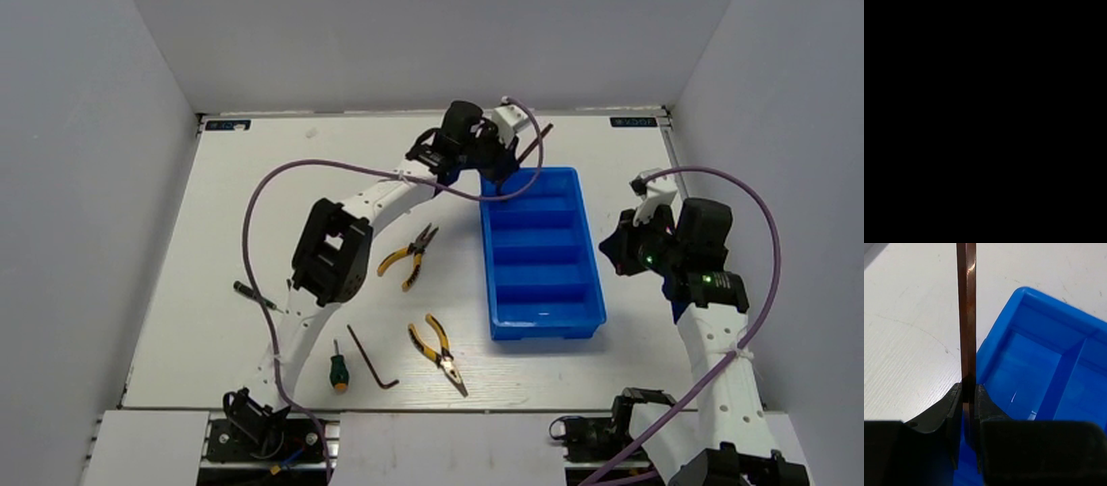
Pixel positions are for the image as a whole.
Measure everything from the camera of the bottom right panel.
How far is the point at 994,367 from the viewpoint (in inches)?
10.21

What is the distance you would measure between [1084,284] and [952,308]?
21.0cm

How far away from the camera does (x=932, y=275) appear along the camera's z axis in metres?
0.30

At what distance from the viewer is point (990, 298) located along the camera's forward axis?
0.29 m

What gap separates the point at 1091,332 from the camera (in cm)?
21.1

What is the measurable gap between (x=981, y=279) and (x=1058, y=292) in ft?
0.39

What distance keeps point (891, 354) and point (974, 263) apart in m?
0.20

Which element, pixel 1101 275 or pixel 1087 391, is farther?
pixel 1101 275

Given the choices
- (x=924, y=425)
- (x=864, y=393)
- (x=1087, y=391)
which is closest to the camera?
(x=924, y=425)

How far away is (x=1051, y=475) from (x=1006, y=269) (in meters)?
0.33

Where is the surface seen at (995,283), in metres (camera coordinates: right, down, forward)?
(0.015, -0.123, 0.303)

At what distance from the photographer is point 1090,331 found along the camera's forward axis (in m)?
0.21

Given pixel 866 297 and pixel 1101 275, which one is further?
pixel 1101 275

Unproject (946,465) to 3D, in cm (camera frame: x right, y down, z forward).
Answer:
(-1.5, 3.9, 7.5)

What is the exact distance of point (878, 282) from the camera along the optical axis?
0.29 m

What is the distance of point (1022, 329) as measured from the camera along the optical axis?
0.26 meters

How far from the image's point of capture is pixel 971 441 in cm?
14.5
